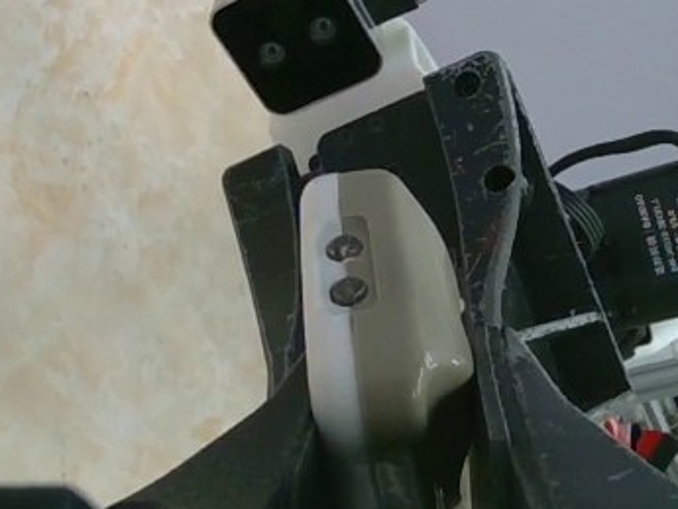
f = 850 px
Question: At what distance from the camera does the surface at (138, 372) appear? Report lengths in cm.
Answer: 49.3 cm

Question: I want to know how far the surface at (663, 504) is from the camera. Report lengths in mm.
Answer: 81 mm

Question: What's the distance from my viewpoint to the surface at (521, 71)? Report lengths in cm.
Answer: 79.9 cm

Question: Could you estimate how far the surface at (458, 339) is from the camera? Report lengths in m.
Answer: 0.115 m

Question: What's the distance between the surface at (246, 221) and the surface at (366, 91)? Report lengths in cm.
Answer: 5.7 cm

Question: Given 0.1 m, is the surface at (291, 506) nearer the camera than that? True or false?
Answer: True

